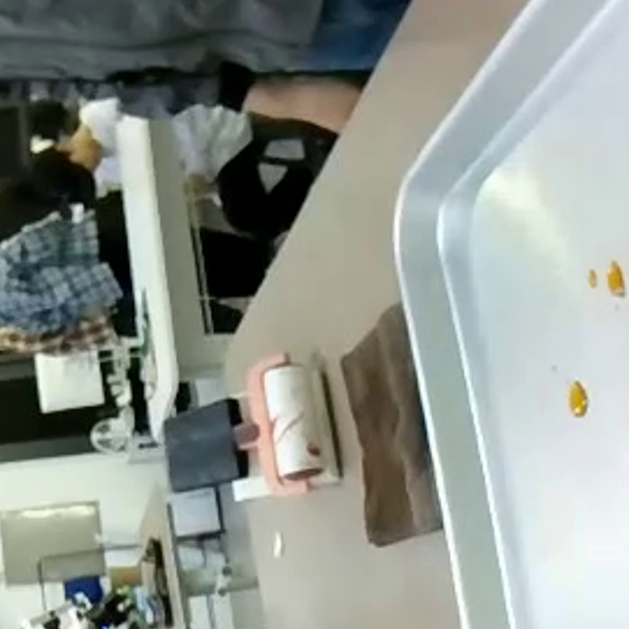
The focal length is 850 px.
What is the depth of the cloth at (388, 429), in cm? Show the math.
Real size ≈ 16.4 cm
Edge pixels: (373, 329), (406, 538)
Apparent size = √((406 - 373)² + (538 - 329)²) = 212 px
Distance from the camera = focal length · real size / apparent size = 850 · 16.4 / 212 = 65.8 cm
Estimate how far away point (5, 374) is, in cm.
654.9
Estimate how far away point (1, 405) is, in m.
6.478
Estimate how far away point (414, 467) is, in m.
0.594
